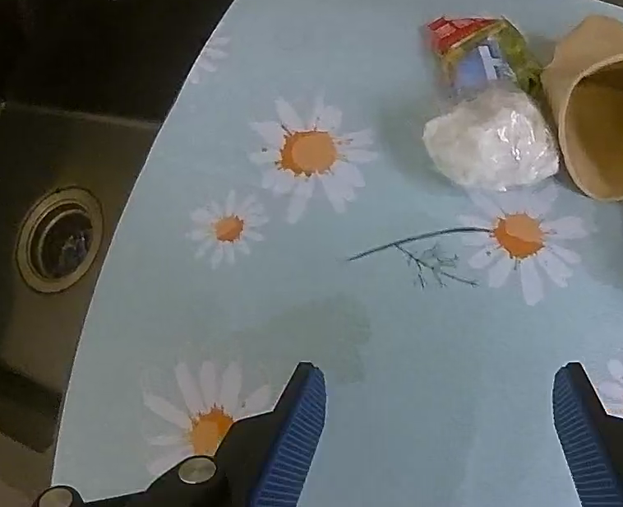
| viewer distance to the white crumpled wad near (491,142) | 0.18 m |
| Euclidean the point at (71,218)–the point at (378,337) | 0.40 m |
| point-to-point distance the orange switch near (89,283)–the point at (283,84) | No orange switch visible |
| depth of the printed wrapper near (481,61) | 0.23 m |
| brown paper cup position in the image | (613,117) |
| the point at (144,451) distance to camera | 0.20 m |
